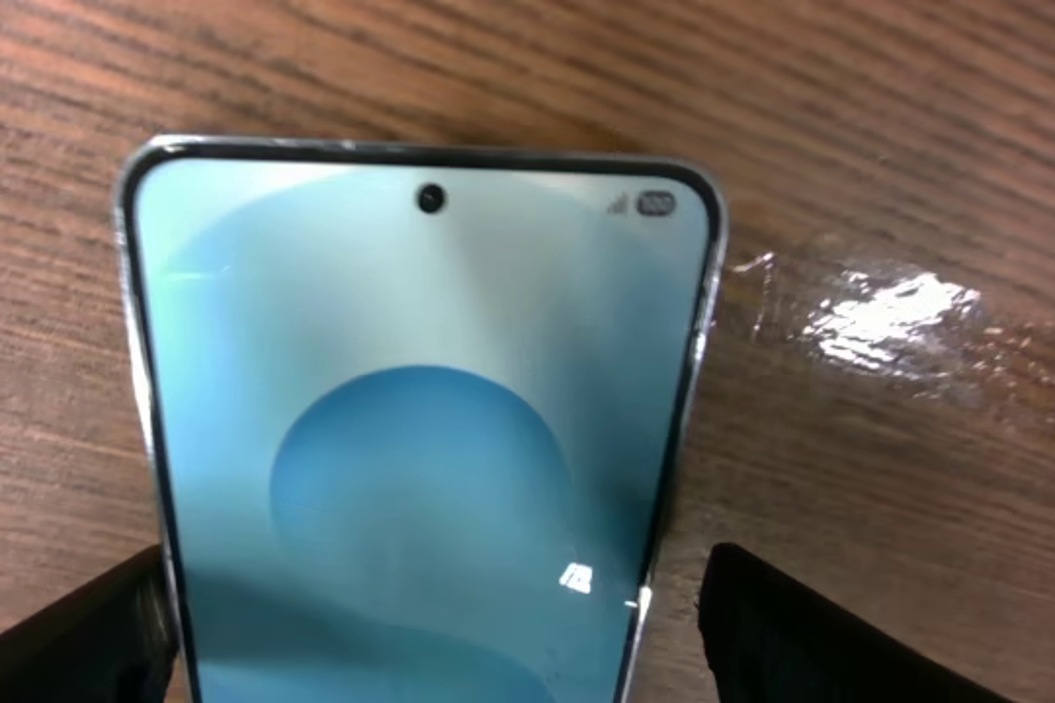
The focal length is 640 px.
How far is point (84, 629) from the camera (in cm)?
7.0
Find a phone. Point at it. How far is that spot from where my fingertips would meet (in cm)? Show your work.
Where the fingertips would meet: at (443, 577), depth ~ 9.5 cm
Phone: at (421, 309), depth ~ 7.8 cm
Ahead = object depth - fingertip depth = 7.8 - 9.5 = -1.7 cm
Right of the fingertips ~ -0.3 cm
Down from the fingertips ~ -3.9 cm
Straight-line distance = sqrt(ahead**2 + right**2 + down**2) = sqrt((-1.7)**2 + (-0.3)**2 + (-3.9)**2) = 4.3 cm
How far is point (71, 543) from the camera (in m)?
0.093
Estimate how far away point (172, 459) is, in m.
0.083
